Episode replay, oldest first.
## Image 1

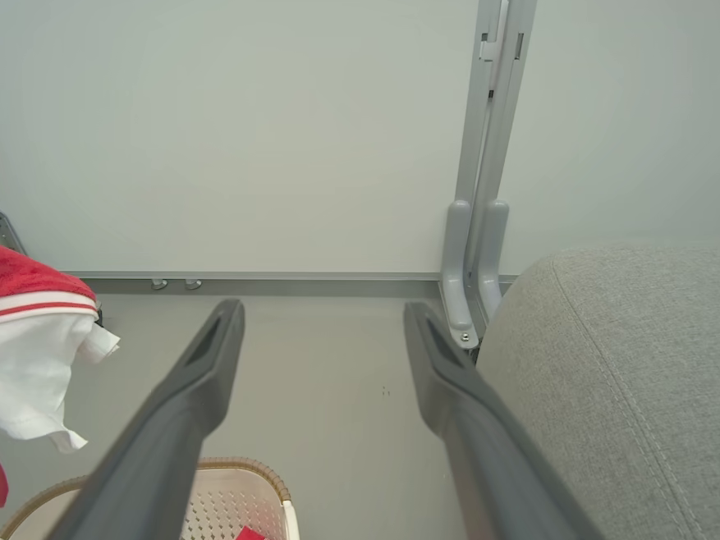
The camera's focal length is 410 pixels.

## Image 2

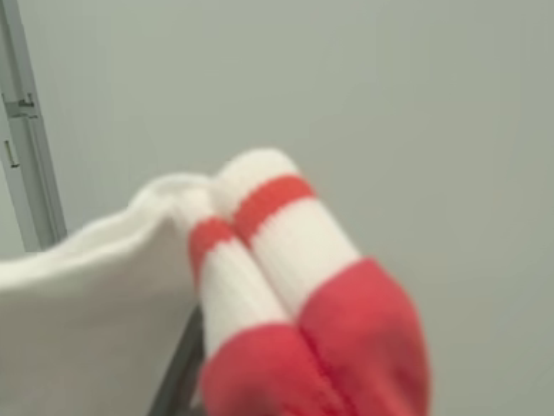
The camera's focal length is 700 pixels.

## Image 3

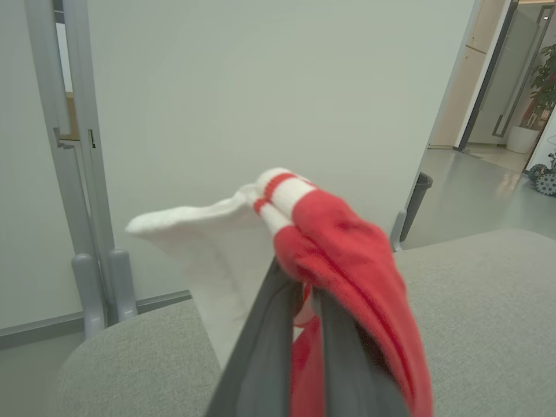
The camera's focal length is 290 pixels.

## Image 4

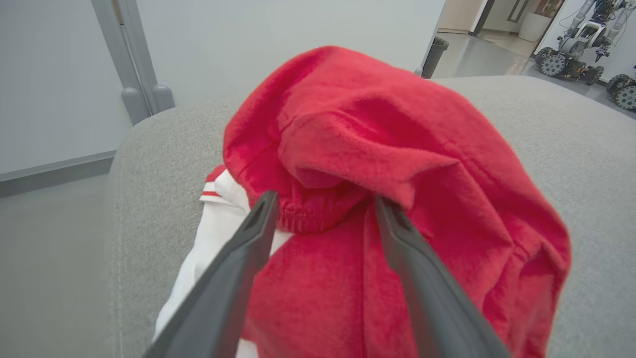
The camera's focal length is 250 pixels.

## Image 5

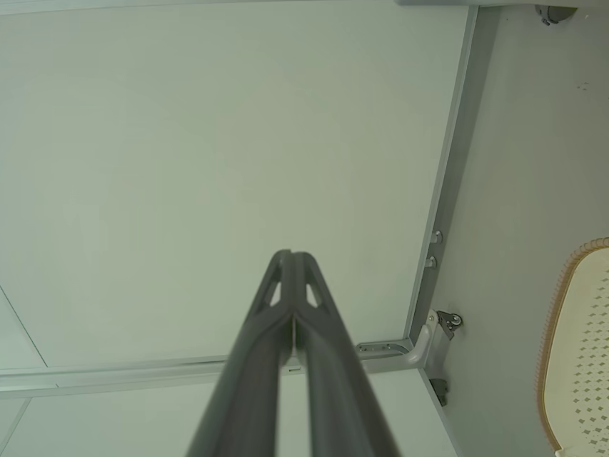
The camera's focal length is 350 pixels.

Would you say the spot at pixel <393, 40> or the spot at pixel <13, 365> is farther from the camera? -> the spot at pixel <13, 365>
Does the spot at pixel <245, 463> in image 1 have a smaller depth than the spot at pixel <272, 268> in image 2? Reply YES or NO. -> NO
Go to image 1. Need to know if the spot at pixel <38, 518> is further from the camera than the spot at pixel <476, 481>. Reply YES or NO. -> YES
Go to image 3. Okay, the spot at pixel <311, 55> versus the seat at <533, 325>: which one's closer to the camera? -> the seat at <533, 325>
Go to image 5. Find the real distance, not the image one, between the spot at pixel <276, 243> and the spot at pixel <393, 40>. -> 20.8 inches
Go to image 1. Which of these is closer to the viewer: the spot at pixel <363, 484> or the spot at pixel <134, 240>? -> the spot at pixel <363, 484>
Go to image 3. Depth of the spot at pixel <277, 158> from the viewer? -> 28.5 inches
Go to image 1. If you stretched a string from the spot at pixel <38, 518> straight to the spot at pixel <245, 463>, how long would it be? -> 8.7 inches
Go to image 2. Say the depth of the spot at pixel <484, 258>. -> 30.5 inches
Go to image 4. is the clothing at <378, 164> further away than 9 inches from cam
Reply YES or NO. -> NO
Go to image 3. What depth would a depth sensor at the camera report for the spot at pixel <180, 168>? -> 24.9 inches
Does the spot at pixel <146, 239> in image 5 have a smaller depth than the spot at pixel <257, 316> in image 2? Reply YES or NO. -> NO
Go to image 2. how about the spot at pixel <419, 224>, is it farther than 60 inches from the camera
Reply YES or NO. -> NO
